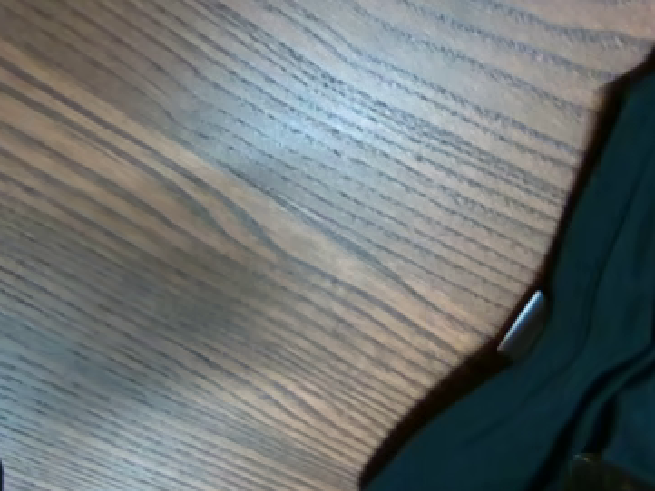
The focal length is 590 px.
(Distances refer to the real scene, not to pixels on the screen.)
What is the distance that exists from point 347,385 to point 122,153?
0.108 m

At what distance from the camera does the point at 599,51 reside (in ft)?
0.657

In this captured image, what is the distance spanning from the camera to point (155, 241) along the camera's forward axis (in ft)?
0.578

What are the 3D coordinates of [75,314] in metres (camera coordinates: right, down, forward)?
(-0.077, 0.021, 0.175)

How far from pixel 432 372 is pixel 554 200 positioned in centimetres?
7.3

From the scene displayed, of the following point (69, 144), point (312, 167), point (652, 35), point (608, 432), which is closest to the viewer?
point (69, 144)

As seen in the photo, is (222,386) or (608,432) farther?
(608,432)

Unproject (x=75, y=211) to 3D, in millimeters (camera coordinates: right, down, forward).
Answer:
(-74, -10, 168)

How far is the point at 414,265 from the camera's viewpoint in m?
0.201

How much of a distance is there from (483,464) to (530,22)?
0.156 m

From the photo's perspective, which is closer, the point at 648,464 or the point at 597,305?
the point at 597,305

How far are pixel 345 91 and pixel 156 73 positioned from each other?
0.183ft

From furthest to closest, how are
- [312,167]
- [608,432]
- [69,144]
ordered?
[608,432]
[312,167]
[69,144]

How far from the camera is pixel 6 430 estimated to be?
177 mm

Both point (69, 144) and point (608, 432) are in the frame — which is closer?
point (69, 144)

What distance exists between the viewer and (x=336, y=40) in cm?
17.6

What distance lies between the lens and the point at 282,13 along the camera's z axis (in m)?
0.170

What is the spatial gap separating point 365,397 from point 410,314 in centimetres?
3.4

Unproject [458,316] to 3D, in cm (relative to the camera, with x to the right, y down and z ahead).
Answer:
(4.6, 2.5, 21.1)

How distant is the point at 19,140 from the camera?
159 mm

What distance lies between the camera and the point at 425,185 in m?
0.195

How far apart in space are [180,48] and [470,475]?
182 millimetres

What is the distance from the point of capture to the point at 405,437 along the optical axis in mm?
218
